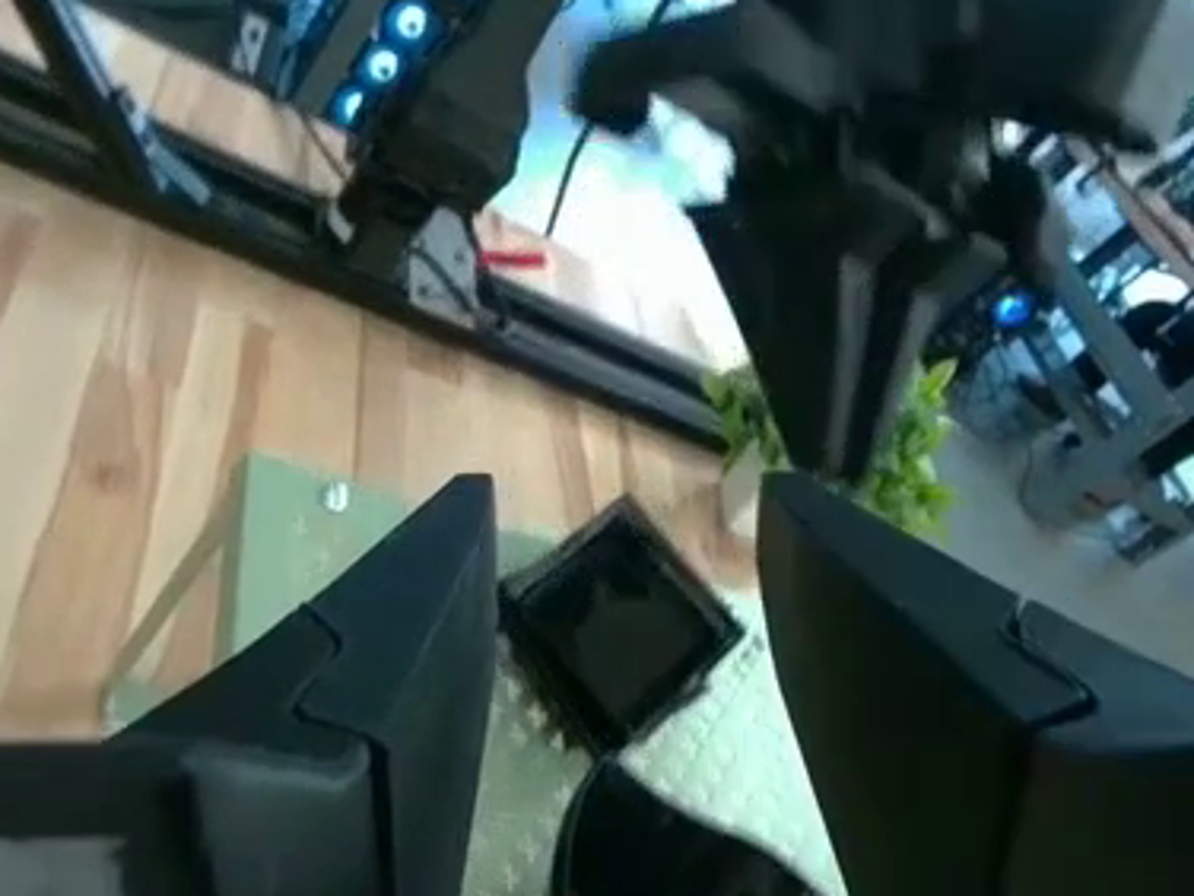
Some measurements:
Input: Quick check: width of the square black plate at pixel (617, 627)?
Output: about 2.5 inches
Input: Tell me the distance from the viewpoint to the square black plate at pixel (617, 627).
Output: about 12.9 inches
